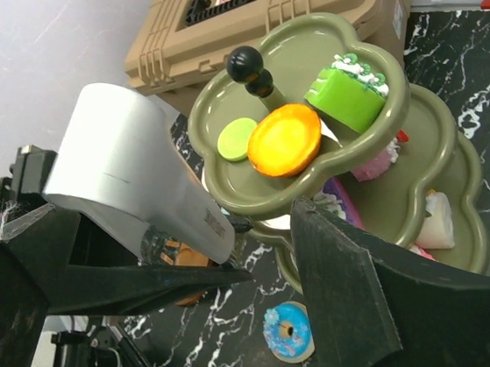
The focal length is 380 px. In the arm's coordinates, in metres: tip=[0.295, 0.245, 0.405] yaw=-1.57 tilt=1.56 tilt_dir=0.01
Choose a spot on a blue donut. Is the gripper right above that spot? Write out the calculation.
Blue donut: pixel (287, 331)
Going straight down, the gripper lands at: (222, 231)
Error right in the image ≈ -0.143 m (measured in the arm's xy plane; from this camera angle, the point appears right of the landing spot)
Error up in the image ≈ 0.051 m (measured in the arm's xy plane; from this camera angle, the point appears below the landing spot)
Image right, in the arm's axes = (cos(yaw), sin(yaw)) = (cos(-1.57), sin(-1.57)) = (0.001, -1.000)
Image up, in the arm's axes = (-sin(yaw), cos(yaw)) = (1.000, 0.001)
Move = error right · image right + error up · image up = -0.143 · (0.001, -1.000) + 0.051 · (1.000, 0.001) = (0.051, 0.143) m
Goal = tip + move = (0.295, 0.245) + (0.051, 0.143) = (0.346, 0.388) m
Length of the move = √(0.051² + 0.143²) = 0.152 m
Lined up (within 0.02 m)? 0.152 ≥ 0.02, so no
